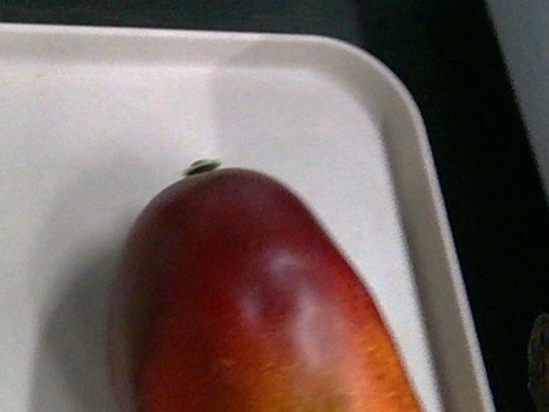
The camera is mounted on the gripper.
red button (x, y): Red button not visible.
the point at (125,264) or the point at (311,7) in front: The point at (125,264).
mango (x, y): (272,376)
